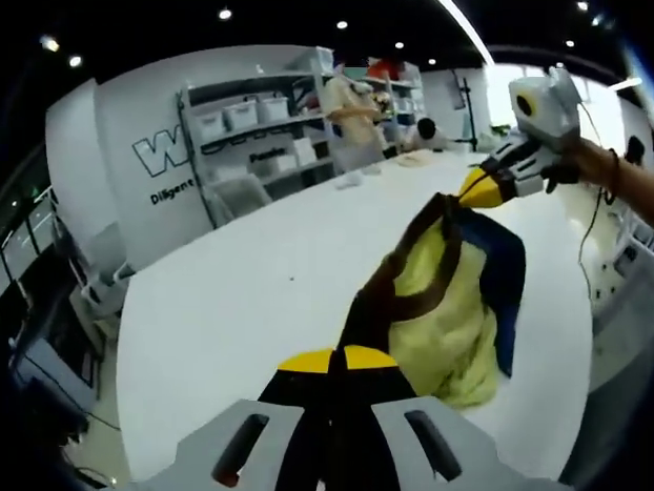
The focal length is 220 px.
Query: Going by depth from the camera, is the person at (354, 114) the nearer one relative to the white table at (254, 277)? Return a boolean.
Result: false
Query: Can you tell me which is farther away, the spot at (332, 300) or the spot at (410, 210)?
Result: The spot at (410, 210), it's more distant.
Query: How far does the camera sit from the spot at (483, 175)?
Result: That's 184 mm.
Query: depth from camera for the spot at (335, 318)
Result: Around 349 mm.
Query: How far is the spot at (198, 341) from where the picture was taken?
Result: The camera is 342 mm from the spot at (198, 341).
